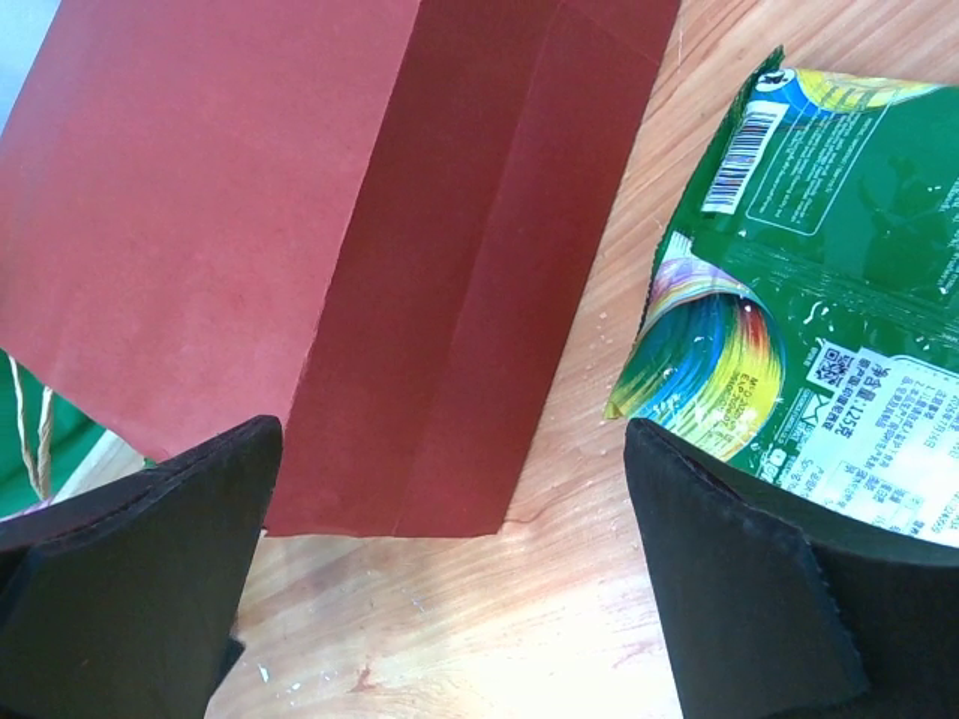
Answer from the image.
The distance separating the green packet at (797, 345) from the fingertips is 0.102 meters.
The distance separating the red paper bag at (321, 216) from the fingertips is 0.082 meters.
